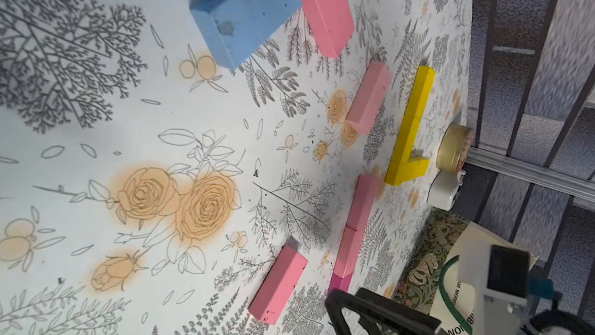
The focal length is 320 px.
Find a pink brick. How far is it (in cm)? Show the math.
Position in the image: (376, 81)
Edges: (355, 129), (384, 64)
Apparent span = √((384 − 355)² + (129 − 64)²) = 71 px
Physical span ≈ 6.3 cm
Depth = focal length × physical span ÷ apparent span = 320 × 6.3 ÷ 71 = 28.4 cm
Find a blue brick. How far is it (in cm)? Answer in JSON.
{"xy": [240, 14], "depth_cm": 15.4}
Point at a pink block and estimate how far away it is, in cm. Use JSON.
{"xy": [325, 2], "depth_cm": 20.1}
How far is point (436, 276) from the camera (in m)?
0.70
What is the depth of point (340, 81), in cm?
27.3
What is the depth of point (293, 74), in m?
0.22
